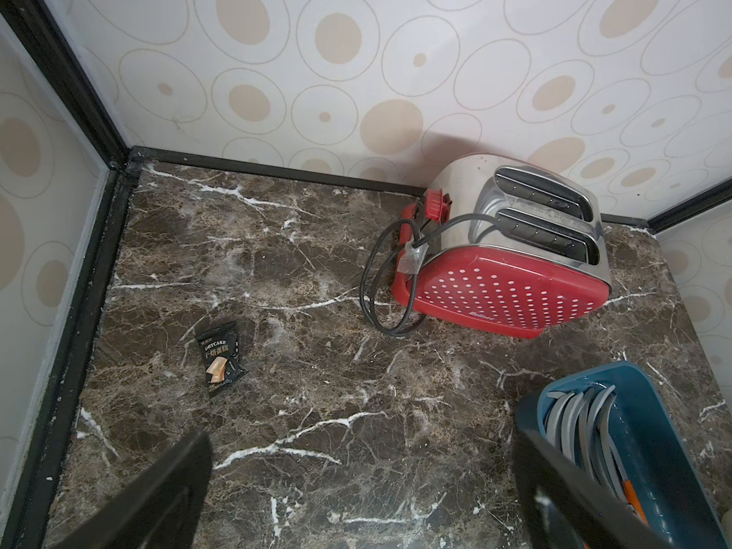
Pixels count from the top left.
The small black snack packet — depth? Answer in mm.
404 millimetres

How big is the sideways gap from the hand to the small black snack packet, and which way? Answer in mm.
190 millimetres left

